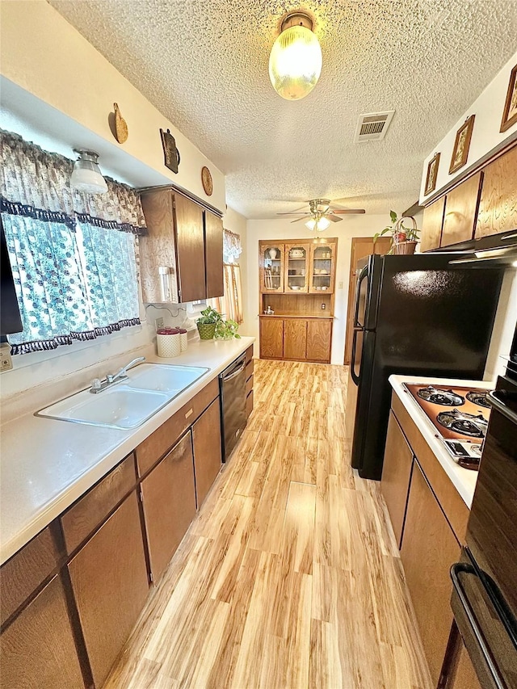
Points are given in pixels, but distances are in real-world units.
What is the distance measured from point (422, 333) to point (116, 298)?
78.6 inches

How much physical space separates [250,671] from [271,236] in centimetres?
489

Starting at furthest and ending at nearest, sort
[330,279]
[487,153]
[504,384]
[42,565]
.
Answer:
[330,279]
[487,153]
[42,565]
[504,384]

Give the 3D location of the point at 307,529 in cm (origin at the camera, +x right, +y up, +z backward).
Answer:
(30, -114, -168)

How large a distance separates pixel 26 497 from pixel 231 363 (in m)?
1.47

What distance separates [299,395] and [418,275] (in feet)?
7.31

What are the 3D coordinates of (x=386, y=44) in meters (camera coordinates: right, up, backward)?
(0.54, 1.27, -1.15)

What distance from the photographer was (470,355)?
1749 mm

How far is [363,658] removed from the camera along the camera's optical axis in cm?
110

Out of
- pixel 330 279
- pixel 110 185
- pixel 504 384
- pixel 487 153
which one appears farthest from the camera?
pixel 330 279

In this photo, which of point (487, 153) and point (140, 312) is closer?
point (487, 153)

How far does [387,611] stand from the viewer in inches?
49.4

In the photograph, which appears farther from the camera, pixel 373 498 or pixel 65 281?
pixel 373 498

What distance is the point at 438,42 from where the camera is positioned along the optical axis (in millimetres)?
1126

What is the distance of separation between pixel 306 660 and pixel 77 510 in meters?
1.10

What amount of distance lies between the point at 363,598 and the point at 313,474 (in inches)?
34.4

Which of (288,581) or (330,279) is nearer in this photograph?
(288,581)

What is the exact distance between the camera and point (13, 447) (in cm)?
100

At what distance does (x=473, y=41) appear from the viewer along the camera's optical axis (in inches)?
43.9

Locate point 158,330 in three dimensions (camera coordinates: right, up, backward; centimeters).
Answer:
(-82, 11, -223)

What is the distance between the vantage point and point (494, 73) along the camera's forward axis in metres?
1.27

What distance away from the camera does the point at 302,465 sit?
88.8 inches

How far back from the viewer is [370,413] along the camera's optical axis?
1.95 meters
